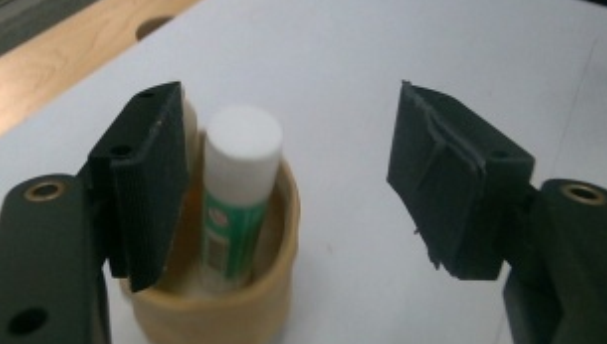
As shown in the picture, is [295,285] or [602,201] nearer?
[602,201]

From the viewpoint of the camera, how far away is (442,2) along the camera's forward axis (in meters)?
0.40

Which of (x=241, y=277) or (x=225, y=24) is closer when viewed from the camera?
(x=241, y=277)

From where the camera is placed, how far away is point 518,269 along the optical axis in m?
0.08

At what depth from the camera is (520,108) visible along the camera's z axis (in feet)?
1.05

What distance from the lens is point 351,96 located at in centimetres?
30.8

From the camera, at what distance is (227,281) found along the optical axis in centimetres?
17.6

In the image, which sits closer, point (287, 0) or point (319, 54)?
point (319, 54)

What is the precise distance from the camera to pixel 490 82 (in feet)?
1.10

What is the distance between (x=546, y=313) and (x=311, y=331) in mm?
145

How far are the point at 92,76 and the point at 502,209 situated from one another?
0.962 ft

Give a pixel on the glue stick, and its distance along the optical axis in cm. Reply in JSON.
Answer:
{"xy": [237, 199], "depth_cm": 14.4}

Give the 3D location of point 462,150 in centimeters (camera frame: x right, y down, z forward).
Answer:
(3.1, -0.4, 8.9)

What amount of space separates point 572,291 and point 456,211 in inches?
1.08

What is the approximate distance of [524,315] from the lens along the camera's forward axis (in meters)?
0.08

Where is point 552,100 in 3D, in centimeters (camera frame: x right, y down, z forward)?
(17.9, -5.2, 32.9)

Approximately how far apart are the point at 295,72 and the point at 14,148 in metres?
0.20

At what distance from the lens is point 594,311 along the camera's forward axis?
60 millimetres
